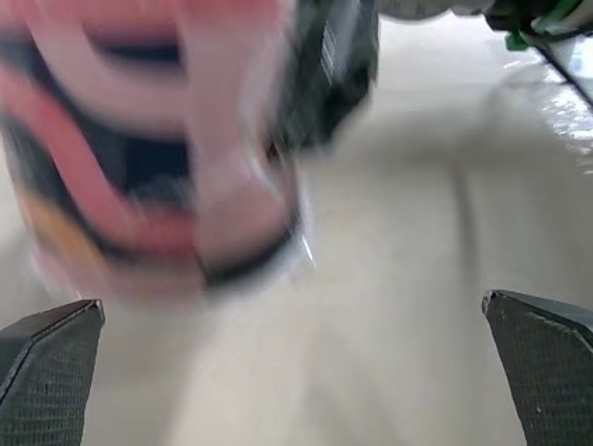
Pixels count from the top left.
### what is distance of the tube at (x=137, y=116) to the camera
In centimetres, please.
9.3

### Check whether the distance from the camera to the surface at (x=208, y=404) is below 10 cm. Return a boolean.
false

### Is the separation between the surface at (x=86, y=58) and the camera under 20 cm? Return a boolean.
true

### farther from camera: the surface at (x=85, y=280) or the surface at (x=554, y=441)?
surface at (x=85, y=280)

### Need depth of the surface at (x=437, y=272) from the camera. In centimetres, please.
19.5

